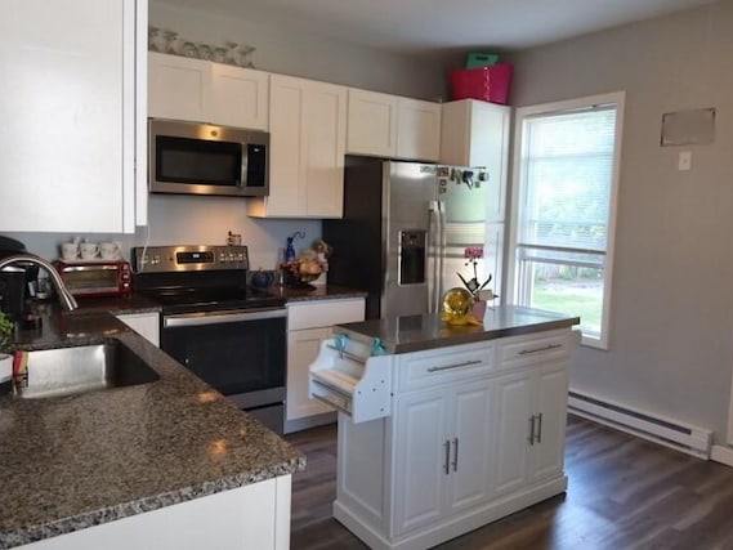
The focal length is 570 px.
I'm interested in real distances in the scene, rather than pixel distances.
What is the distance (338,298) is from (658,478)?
211cm

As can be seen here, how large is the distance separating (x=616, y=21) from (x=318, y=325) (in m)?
2.76

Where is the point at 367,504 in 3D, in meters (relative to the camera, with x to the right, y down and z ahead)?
(0.00, 0.98, 2.43)

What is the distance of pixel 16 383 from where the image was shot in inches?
64.3

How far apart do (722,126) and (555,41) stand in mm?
1363

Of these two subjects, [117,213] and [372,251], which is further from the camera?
[372,251]

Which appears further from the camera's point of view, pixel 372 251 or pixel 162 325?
pixel 372 251

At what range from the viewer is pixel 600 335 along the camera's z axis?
410cm

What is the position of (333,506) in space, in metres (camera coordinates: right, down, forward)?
(-0.16, 1.10, 2.70)

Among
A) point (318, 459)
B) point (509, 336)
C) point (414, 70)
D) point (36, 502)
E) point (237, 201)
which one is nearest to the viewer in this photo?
point (36, 502)

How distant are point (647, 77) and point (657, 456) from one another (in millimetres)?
2397

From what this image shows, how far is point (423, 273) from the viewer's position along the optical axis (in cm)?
391

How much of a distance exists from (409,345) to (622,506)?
1557mm

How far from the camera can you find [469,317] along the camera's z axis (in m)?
2.59

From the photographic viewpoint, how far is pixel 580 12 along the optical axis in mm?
3550

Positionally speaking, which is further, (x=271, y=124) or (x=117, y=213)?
(x=271, y=124)

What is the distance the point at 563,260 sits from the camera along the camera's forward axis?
4.37m

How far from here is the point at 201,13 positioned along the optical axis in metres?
3.63

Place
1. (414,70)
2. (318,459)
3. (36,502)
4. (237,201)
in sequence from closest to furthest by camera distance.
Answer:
(36,502)
(318,459)
(237,201)
(414,70)

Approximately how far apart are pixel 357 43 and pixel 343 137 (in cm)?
90

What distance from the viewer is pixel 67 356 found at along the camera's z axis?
2.00 meters

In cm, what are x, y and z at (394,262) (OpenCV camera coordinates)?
(18, -8, 373)

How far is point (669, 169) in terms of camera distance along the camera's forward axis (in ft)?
12.0
